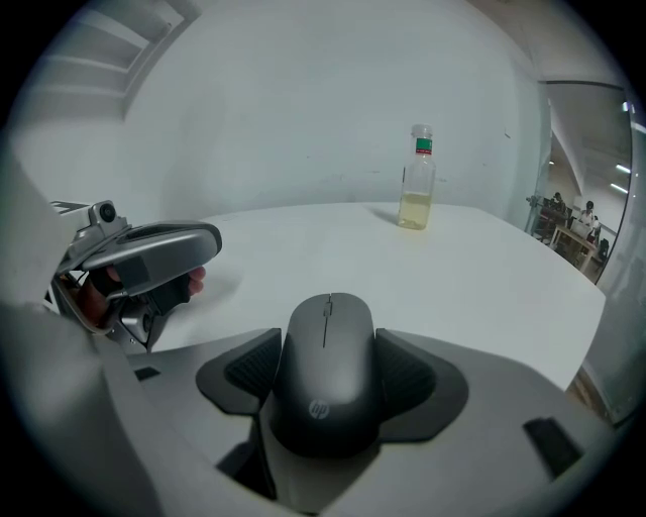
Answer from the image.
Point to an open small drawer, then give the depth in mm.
no open small drawer in this image

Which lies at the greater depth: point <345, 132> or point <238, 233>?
point <345, 132>

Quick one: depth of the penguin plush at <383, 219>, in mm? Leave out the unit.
not visible

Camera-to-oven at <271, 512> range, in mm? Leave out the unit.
not visible

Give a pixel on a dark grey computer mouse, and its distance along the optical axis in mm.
<326, 389>, 61 mm

